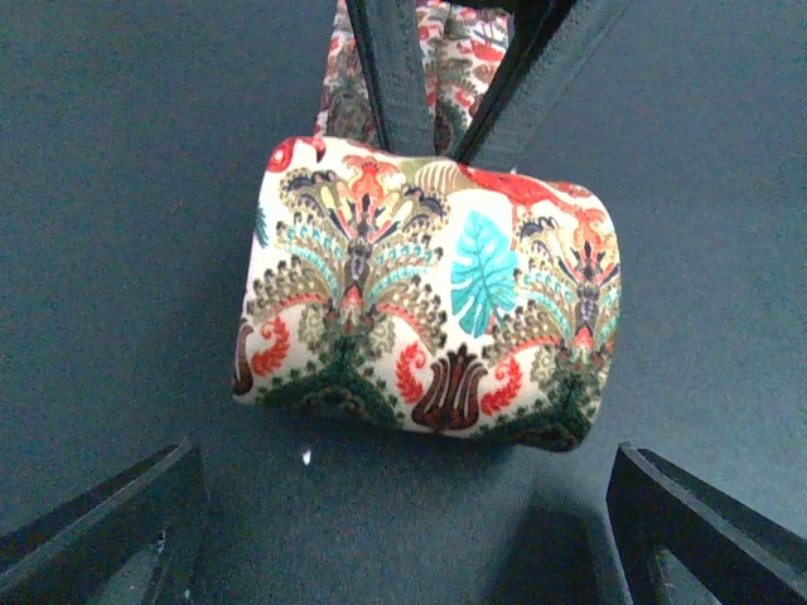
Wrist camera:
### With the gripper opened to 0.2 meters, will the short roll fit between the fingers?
yes

